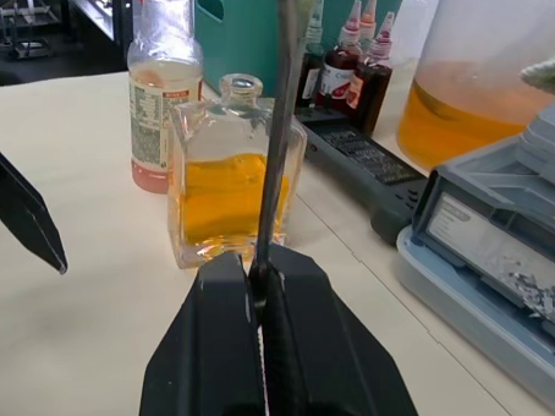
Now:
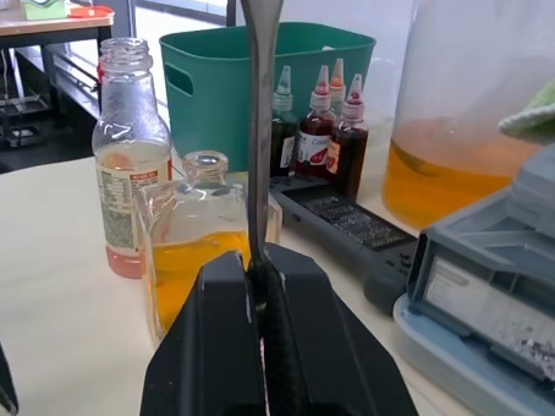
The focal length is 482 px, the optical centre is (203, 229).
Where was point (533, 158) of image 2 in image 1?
[549, 107]
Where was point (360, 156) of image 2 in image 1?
[380, 93]
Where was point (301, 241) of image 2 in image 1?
[316, 172]
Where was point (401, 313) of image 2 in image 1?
[404, 243]
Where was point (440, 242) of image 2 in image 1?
[449, 179]
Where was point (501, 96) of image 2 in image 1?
[529, 44]
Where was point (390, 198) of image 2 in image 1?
[405, 137]
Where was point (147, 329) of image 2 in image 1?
[169, 240]
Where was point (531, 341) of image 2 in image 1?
[517, 274]
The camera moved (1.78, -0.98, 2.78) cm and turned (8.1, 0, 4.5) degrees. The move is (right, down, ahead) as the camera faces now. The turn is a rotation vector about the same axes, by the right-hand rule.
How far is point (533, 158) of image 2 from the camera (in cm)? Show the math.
Match in image 1: (549, 107)
Lens distortion: too large to triangulate
Depth ≈ 31.3 cm
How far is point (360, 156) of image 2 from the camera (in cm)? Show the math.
Match in image 1: (380, 93)
Lens distortion: small
With the camera's turn undone = (380, 93) rotated by (-8.1, 0, -4.5) degrees = (366, 151)
Disparity in x = 366 - 360 = 6 px, too small to triangulate
Depth ≈ 51.4 cm
